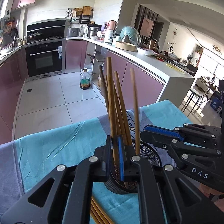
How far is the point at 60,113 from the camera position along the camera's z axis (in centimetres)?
122.9

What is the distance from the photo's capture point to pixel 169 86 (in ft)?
1.984

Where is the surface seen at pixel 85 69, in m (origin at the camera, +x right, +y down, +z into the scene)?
(-0.411, -0.649, 1.493)

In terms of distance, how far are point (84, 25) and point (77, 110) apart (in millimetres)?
2066

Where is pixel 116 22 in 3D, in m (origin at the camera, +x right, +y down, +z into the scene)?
(0.050, -1.303, 1.142)

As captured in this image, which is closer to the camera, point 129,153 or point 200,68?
point 129,153

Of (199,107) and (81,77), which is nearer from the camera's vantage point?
(81,77)

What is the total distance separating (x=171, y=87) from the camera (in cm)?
62.8

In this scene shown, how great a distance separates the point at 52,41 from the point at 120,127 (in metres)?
2.109

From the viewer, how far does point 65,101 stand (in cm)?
139.9

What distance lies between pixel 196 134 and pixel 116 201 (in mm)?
198

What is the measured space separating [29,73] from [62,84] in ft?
2.662

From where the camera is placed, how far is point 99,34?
138.0 cm

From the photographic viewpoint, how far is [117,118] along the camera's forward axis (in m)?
0.139

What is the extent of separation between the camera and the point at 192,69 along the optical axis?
2097 millimetres

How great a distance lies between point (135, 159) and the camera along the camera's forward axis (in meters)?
0.076

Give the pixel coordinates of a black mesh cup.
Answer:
(149,155)

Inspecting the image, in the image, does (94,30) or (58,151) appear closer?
(58,151)
